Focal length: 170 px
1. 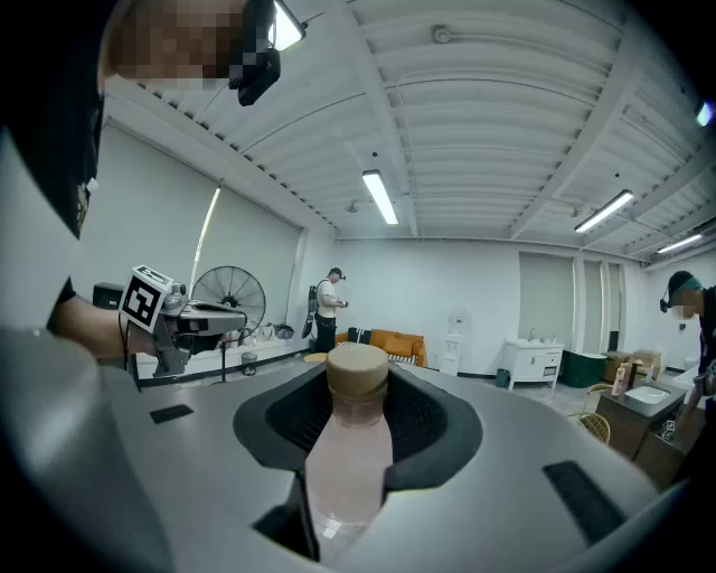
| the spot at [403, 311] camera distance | 3.50 m |
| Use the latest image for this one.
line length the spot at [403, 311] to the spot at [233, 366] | 3.22 m |
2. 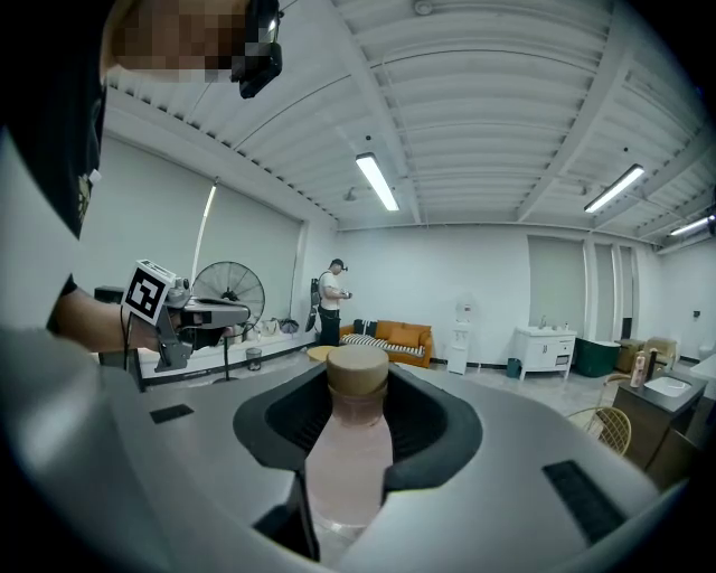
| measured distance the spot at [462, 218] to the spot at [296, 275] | 3.49 m |
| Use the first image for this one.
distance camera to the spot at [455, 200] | 2.34 m |
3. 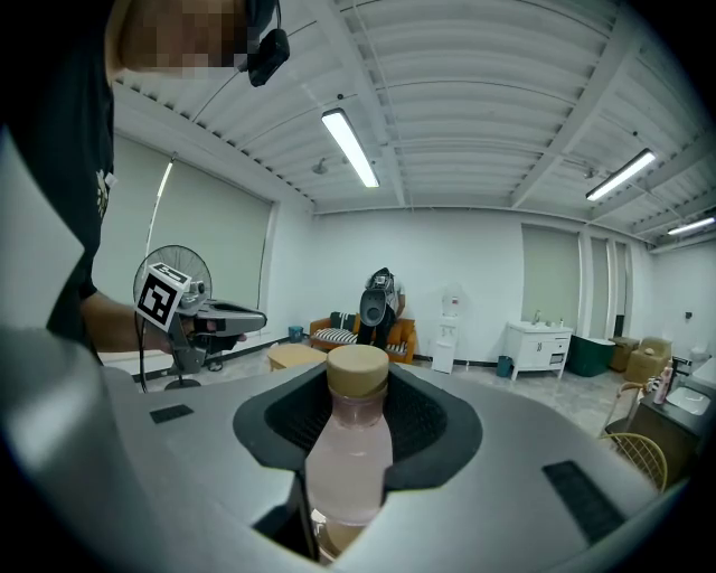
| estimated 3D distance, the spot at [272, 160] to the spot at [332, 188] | 1.19 m |
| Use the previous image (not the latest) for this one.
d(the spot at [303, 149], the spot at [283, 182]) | 0.96 m |
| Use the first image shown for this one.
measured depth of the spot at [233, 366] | 2.11 m |
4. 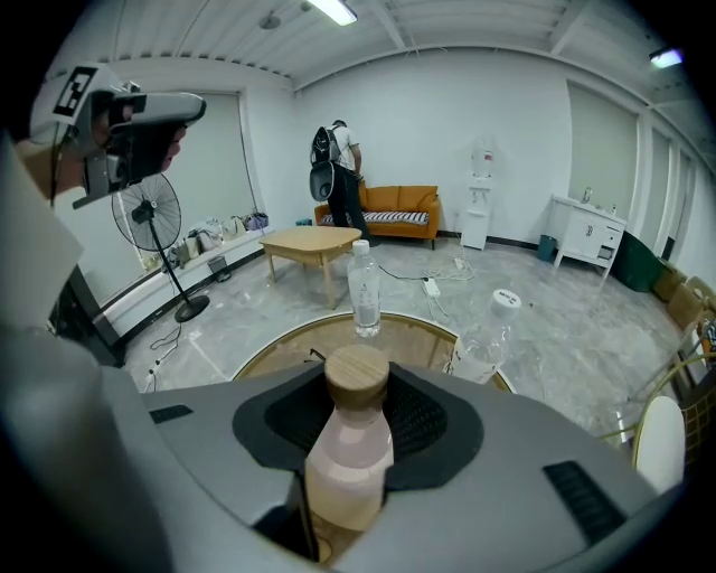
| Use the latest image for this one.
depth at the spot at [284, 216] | 2.82 m |
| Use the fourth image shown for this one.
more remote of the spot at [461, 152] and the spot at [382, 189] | the spot at [382, 189] |
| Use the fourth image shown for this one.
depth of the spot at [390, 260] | 1.87 m |
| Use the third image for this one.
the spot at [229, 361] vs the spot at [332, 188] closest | the spot at [229, 361] |
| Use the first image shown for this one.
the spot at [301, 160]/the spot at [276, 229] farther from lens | the spot at [276, 229] |
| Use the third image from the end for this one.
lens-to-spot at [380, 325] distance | 3.48 m |
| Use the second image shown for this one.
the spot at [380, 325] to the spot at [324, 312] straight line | 1.32 m |
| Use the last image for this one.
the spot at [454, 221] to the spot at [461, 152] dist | 0.95 m |
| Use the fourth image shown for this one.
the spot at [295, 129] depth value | 2.39 m |
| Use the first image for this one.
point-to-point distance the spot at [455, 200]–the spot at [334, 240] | 2.97 m |
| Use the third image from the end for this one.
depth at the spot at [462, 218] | 2.89 m |
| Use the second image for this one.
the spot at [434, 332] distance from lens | 3.12 m |
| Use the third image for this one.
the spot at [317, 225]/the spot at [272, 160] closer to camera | the spot at [272, 160] |
